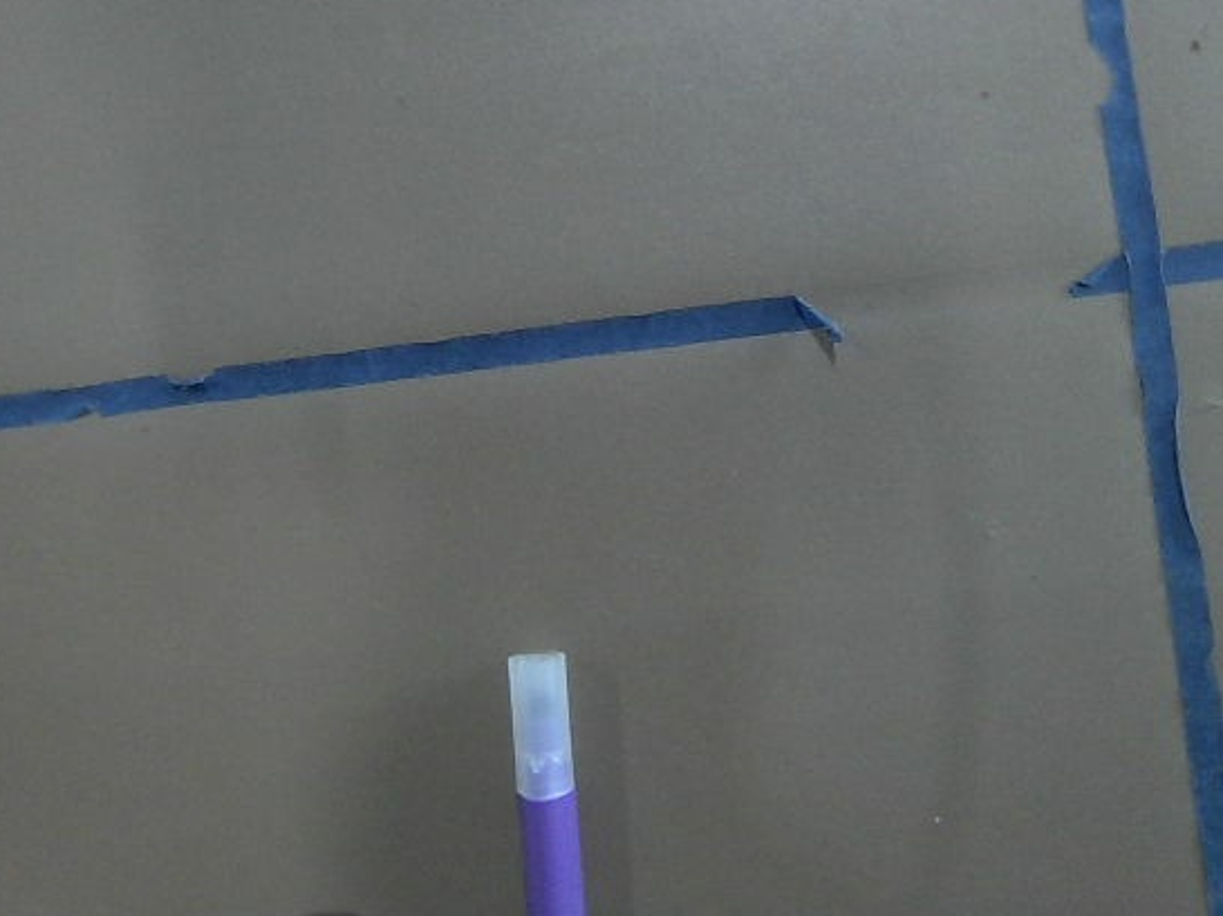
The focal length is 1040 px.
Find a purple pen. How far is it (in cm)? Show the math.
Position in the image: (538, 675)
Opposite edges: (519, 787), (575, 782)
Size in pixels = sqrt((575 - 519)^2 + (787 - 782)^2) = 56 px
True size ≈ 1.5 cm
Depth = focal length * true size / size in pixels = 1040 * 1.5 / 56 = 27.9 cm
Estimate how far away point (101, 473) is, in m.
0.31
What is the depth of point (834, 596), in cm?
28.0
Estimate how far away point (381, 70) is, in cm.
30.2
